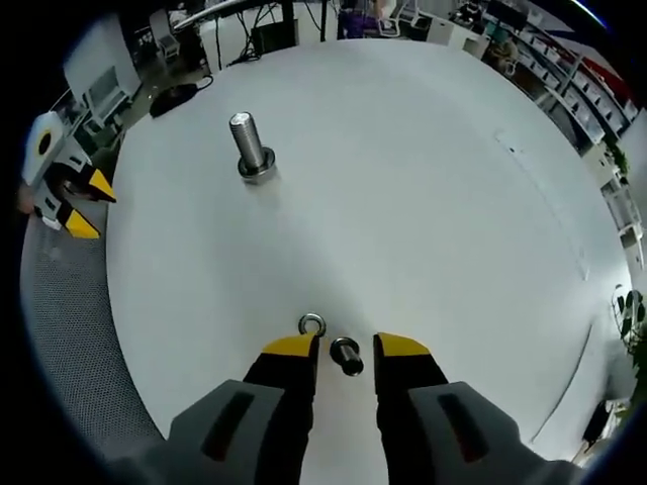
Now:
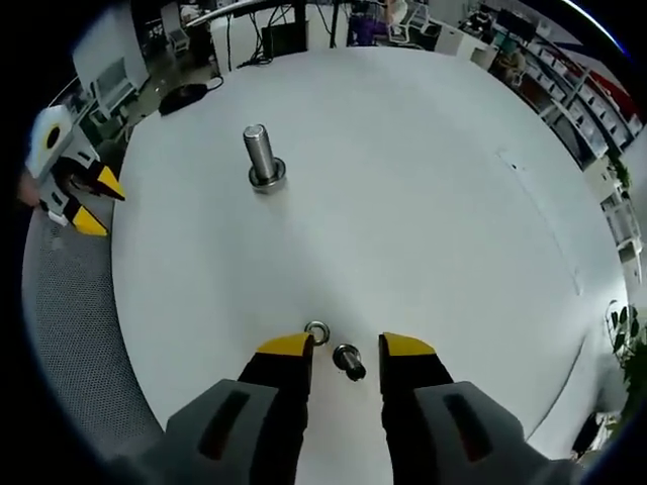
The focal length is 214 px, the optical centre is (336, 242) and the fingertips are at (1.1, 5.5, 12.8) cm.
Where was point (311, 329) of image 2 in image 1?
[306, 323]
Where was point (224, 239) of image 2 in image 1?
[215, 234]
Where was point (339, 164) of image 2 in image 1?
[330, 152]
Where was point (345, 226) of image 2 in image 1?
[338, 215]
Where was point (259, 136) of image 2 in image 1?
[245, 123]
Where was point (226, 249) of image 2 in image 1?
[218, 243]
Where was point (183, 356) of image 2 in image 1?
[181, 356]
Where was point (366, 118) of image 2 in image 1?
[358, 107]
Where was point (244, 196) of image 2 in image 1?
[234, 189]
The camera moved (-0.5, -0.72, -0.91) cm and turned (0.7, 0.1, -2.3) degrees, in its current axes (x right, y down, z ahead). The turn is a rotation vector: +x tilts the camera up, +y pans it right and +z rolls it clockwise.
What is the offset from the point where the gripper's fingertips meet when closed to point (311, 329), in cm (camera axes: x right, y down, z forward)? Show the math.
Match in image 1: (306, 323)
Lens distortion: small
With the camera's turn undone = (306, 323) rotated by (-0.7, -0.1, 2.3) degrees = (302, 325)
Shift in x = 302 - 311 = -9 px, too small to triangulate
Depth by eye ≈ 15.4 cm
Right of the camera ≈ -1.9 cm
Down from the camera ≈ 6.8 cm
From the fingertips = (right, down, depth) - fingertips = (-1.9, 6.8, 15.4) - (1.1, 5.5, 12.8) = (-3.0, 1.3, 2.6) cm
Between the fingers? no
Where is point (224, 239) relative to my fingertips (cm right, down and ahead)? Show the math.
Match in image 1: (215, 234)
Lens distortion: too large to triangulate
Depth by eye ≈ 17.7 cm
Right of the camera ≈ -10.2 cm
Down from the camera ≈ -0.2 cm
From the fingertips = (right, down, depth) - fingertips = (-10.2, -0.2, 17.7) - (1.1, 5.5, 12.8) = (-11.3, -5.7, 4.9) cm
Between the fingers? no
